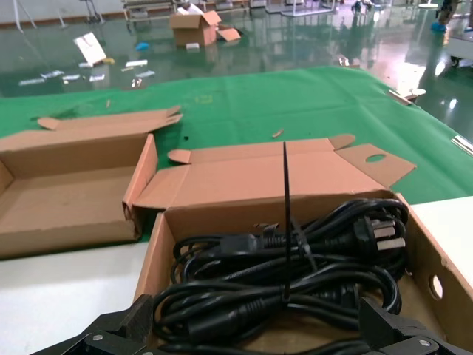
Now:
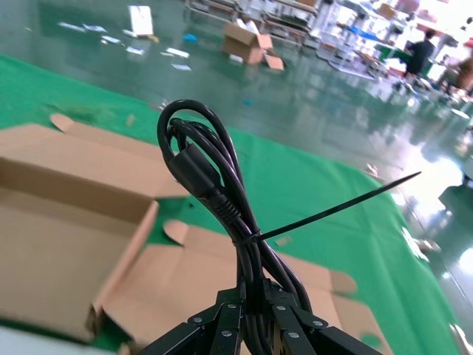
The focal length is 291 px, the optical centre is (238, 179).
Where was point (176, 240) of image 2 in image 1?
[182, 161]
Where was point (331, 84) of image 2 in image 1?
[293, 34]
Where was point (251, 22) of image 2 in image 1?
[192, 6]
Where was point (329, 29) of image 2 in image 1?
out of view
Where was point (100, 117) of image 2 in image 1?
[81, 109]
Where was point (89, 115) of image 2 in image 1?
[70, 111]
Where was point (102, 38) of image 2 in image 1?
[63, 80]
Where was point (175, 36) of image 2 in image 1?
[129, 51]
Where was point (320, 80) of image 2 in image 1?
[281, 35]
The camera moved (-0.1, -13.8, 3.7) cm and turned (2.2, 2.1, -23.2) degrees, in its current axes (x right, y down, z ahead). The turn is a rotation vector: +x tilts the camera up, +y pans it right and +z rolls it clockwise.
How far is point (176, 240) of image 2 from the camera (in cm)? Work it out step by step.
Match in image 1: (182, 161)
Lens distortion: small
Without the rotation = (182, 161) rotated by (-2.2, -2.1, 23.2) degrees = (181, 149)
Disparity in y = 149 - 240 = -91 px
Pixels from centre = 149 - 179 = -30 px
Depth = (focal length · move down - pixels from centre · move ahead) / disparity = (291 · (-13.8) - (-30) · 3.7) / (-91) = (-4015.8 - (-111)) / (-91) = -3904.8 / (-91) = 42.9 cm
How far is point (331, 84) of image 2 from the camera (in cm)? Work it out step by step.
Match in image 1: (293, 34)
Lens distortion: small
Without the rotation = (293, 34) rotated by (-2.2, -2.1, 23.2) degrees = (330, 79)
Disparity in y = 79 - 84 = -5 px, too small to triangulate
Depth ≈ 483.4 cm
